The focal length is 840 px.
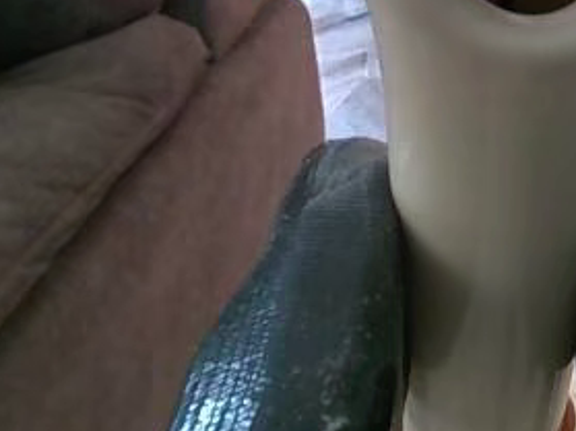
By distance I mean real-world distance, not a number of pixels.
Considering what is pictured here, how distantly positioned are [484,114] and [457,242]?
0.015 m

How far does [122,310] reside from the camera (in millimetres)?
737

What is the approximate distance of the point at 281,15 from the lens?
0.997 meters

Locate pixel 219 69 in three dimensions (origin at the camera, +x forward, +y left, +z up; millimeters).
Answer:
(902, 71, 156)

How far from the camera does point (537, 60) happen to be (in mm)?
59

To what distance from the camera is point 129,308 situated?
0.749 m

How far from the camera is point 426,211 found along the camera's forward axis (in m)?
0.075

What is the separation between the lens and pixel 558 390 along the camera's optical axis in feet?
0.302

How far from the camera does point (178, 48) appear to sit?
0.865 metres

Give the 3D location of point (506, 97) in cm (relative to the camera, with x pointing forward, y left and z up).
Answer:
(6.2, -1.7, 0.9)

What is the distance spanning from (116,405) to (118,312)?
7.5 cm

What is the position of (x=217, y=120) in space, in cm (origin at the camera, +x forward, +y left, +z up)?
(88.5, 7.1, 9.9)

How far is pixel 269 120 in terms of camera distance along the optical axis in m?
0.966

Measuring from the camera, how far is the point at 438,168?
0.072 m
